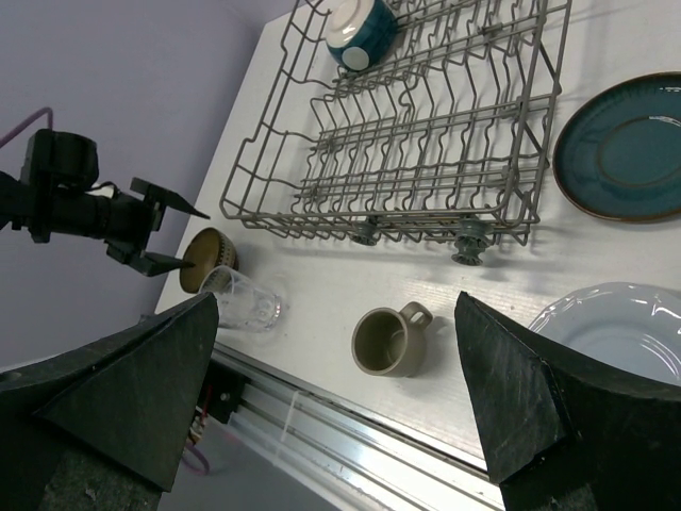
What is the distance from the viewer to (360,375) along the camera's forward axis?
18.71 inches

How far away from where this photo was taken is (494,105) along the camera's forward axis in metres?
0.47

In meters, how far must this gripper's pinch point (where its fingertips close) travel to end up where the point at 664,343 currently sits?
0.28

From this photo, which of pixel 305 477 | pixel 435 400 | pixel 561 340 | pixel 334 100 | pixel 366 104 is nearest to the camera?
pixel 561 340

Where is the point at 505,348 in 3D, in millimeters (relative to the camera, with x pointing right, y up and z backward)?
(38, -23, -100)

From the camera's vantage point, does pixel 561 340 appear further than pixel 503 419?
Yes

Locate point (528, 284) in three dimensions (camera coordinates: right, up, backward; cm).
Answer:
(16.7, -2.9, -38.8)

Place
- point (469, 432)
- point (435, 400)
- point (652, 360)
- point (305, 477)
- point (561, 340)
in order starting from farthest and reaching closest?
1. point (305, 477)
2. point (435, 400)
3. point (469, 432)
4. point (561, 340)
5. point (652, 360)

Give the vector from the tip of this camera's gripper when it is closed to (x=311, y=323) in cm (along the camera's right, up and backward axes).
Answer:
(-4.4, -7.3, -40.1)

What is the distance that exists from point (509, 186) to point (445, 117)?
0.637ft

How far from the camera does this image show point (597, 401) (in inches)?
2.47

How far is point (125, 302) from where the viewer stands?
841 millimetres

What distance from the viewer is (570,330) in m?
0.34

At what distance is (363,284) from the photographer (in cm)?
51.6

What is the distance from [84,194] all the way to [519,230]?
516mm

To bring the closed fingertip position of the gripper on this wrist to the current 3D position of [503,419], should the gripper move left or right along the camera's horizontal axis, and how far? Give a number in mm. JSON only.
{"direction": "right", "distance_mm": 43}

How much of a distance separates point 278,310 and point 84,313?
44.8 centimetres

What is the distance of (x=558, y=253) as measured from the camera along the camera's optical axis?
38.0cm

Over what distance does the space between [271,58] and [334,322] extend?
24.92 inches

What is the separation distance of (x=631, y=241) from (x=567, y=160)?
0.317ft

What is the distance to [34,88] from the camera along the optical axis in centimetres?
70.9

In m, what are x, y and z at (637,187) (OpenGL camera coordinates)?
(0.245, 0.056, -0.351)

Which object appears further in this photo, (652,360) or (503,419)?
(652,360)

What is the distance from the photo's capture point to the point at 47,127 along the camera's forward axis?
723mm

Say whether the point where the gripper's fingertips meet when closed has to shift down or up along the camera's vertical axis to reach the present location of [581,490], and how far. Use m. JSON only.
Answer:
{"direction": "down", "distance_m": 0.022}

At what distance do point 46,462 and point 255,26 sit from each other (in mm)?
1098

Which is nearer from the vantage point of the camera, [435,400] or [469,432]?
[469,432]
